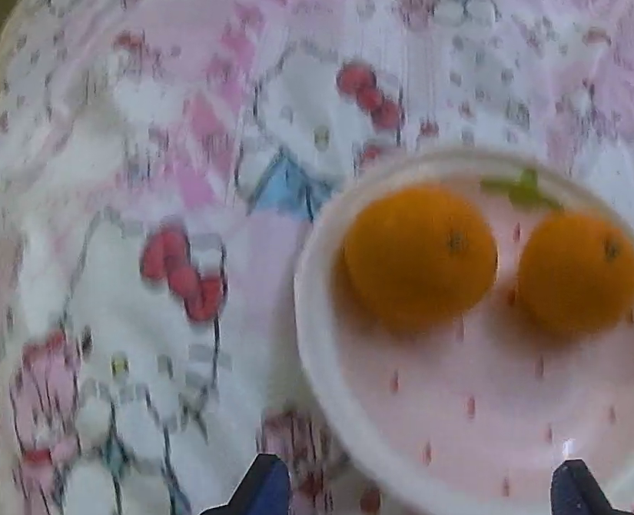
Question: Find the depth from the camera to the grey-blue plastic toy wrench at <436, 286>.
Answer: Not in the image

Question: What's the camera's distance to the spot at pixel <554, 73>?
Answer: 12.1 inches

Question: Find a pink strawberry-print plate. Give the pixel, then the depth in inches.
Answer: <497, 428>, 7.3 inches

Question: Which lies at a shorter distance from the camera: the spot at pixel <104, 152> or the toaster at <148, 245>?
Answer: Not in the image

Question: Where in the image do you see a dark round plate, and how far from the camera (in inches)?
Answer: Dark round plate not visible

